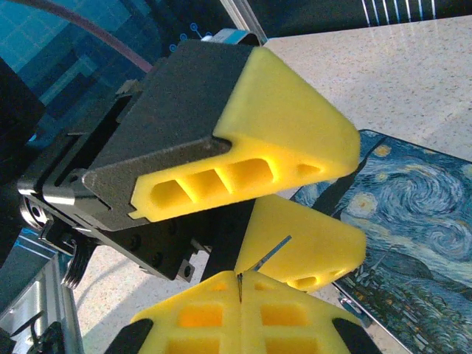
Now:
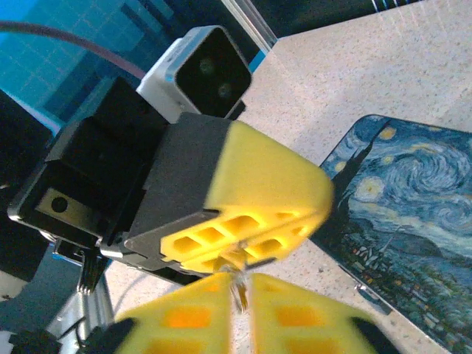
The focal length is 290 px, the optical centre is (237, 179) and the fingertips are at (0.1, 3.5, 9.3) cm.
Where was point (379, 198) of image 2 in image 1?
[372, 214]
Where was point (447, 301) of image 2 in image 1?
[437, 324]
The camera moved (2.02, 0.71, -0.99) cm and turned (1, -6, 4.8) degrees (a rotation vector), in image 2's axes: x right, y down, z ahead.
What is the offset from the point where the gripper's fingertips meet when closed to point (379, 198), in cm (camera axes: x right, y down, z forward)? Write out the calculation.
In image 1: (372, 214)
Lens distortion: small
Without the rotation = (372, 214) rotated by (-1, 6, -4.8) degrees = (414, 208)
Parallax in x = 414 - 379 = 35 px
Pixels from centre = 414 - 237 = 177 px
Depth = (focal length × move right - pixels from centre × move ahead) / parallax = (290 × 2.02 - 177 × (-0.99)) / 35 = (585.8 - (-175.23)) / 35 = 761.03 / 35 = 21.7 cm
Right of the camera = (x - centre x) × depth / focal length = (379 - 237) × 21.7 / 290 = 10.6 cm
Down from the camera = (y - centre y) × depth / focal length = (198 - 179) × 21.7 / 290 = 1.4 cm
From the fingertips = (right, down, depth) - fingertips = (10.6, 1.4, 21.7) - (0.1, 3.5, 9.3) = (10.5, -2.1, 12.4) cm
If I closed now, would that point be between the fingertips? no
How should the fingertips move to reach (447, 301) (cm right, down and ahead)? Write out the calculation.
In image 1: (437, 324)
Lens distortion: small
Without the rotation = (437, 324) rotated by (-1, 6, -4.8) degrees = (501, 323)
Parallax in x = 501 - 447 = 54 px
Pixels from centre = 501 - 237 = 264 px
Depth = (focal length × move right - pixels from centre × move ahead) / parallax = (290 × 2.02 - 264 × (-0.99)) / 54 = (585.8 - (-261.36)) / 54 = 847.16 / 54 = 15.7 cm
Right of the camera ≈ 11.6 cm
Down from the camera ≈ 6.7 cm
From the fingertips = (right, down, depth) - fingertips = (11.6, 6.7, 15.7) - (0.1, 3.5, 9.3) = (11.5, 3.2, 6.4) cm
If I closed now, would that point be between the fingertips? no
